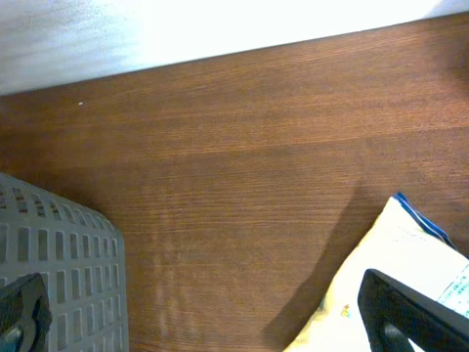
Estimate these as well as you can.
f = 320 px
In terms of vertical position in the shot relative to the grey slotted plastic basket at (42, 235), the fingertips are further down.
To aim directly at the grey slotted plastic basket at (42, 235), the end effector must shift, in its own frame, down.
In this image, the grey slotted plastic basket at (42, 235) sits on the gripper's left.
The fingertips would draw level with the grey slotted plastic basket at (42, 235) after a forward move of 6 in.
